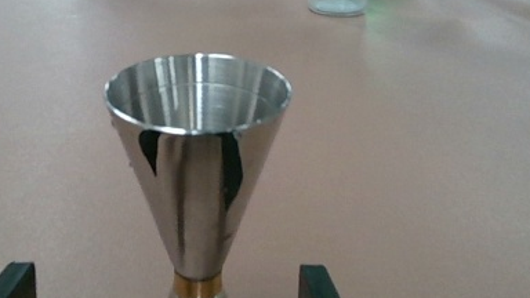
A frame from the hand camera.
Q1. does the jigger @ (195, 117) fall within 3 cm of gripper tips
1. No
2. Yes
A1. 1

